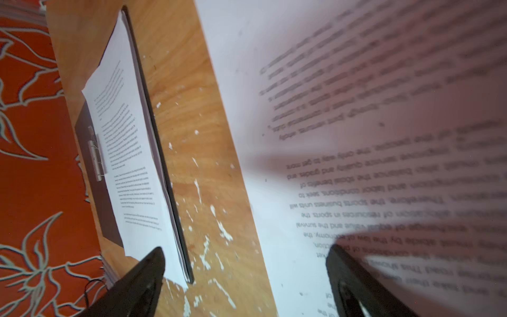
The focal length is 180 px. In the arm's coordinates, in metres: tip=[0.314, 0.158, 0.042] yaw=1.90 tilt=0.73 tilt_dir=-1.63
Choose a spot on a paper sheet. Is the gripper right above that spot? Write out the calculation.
Paper sheet: pixel (363, 91)
Where the gripper would land: (276, 226)
Error right in the image ≈ 0.040 m
Error up in the image ≈ 0.078 m
Image right, in the arm's axes = (cos(yaw), sin(yaw)) = (cos(1.90), sin(1.90)) = (-0.323, 0.946)
Image up, in the arm's axes = (-sin(yaw), cos(yaw)) = (-0.946, -0.323)
Move = error right × image right + error up × image up = 0.040 × (-0.323, 0.946) + 0.078 × (-0.946, -0.323) = (-0.087, 0.013) m
Target = tip + move = (0.314, 0.158) + (-0.087, 0.013) = (0.227, 0.171) m
Length of the move = √((-0.087)² + 0.013²) = 0.088 m
Lined up (within 0.02 m)? 0.088 ≥ 0.02, so no
